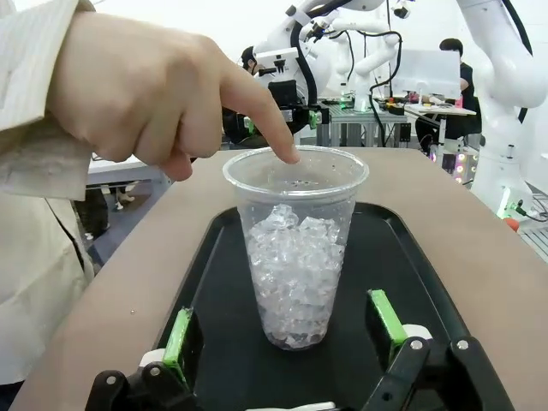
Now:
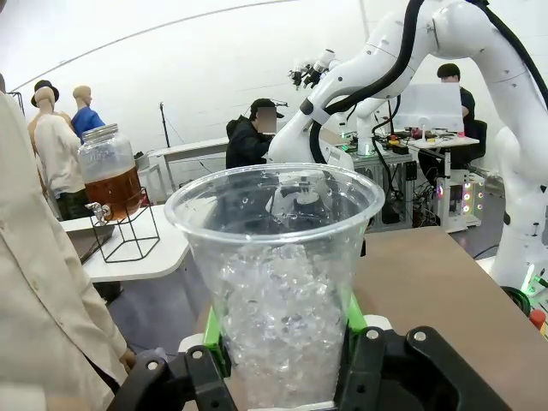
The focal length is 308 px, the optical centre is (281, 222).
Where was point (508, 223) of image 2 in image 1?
[483, 145]
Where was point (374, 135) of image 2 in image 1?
[372, 94]
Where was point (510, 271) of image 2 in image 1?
[487, 193]
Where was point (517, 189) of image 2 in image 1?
[493, 112]
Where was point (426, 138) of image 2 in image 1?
[423, 103]
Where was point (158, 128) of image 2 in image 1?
hidden
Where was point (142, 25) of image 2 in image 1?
out of view
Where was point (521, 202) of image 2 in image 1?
[496, 125]
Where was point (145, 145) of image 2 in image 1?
hidden
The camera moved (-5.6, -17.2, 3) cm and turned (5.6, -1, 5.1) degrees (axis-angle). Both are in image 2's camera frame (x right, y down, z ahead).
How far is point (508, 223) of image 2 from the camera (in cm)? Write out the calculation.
Match in image 1: (483, 145)
Lens distortion: too large to triangulate
Depth by eye ≈ 59.8 cm
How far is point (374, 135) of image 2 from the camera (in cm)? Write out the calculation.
Match in image 1: (372, 94)
Lens distortion: too large to triangulate
Depth by eye ≈ 236.8 cm
